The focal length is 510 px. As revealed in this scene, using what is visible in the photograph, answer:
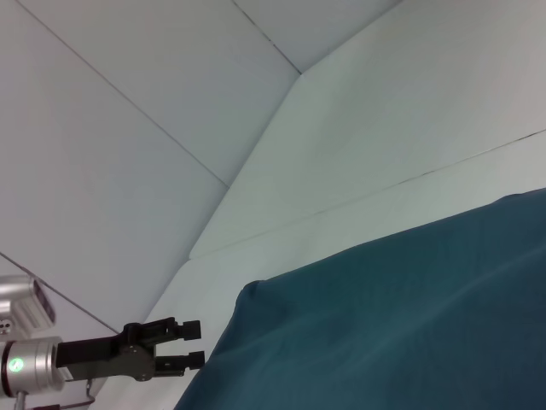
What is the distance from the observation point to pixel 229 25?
127.7cm

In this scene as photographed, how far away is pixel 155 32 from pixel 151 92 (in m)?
0.147

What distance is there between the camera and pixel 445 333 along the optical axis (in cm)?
36.8

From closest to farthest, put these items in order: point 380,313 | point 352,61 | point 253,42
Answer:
point 380,313, point 352,61, point 253,42

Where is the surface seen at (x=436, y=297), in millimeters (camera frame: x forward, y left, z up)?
(398, -121, -69)

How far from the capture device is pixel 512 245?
38.1cm

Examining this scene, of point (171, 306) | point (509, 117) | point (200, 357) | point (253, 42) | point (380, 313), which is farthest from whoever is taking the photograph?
point (253, 42)

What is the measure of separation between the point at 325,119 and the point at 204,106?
0.347 meters

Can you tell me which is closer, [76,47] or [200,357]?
[200,357]

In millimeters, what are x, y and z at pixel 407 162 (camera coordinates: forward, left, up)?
(619, -155, 53)

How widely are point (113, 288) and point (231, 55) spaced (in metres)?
0.626

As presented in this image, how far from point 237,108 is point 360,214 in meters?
0.699

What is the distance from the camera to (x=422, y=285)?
16.65 inches

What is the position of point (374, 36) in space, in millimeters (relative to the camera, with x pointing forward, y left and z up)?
(1085, -201, 357)

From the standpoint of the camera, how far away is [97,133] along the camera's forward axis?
1.031 meters

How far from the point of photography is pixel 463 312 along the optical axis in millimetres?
367

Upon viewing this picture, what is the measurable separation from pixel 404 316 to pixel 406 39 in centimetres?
65.0

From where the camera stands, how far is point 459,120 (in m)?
0.595

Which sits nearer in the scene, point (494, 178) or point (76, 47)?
point (494, 178)

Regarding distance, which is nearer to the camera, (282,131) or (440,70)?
(440,70)

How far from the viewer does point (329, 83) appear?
3.633 feet

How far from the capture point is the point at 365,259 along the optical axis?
1.701 feet

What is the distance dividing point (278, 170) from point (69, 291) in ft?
1.438
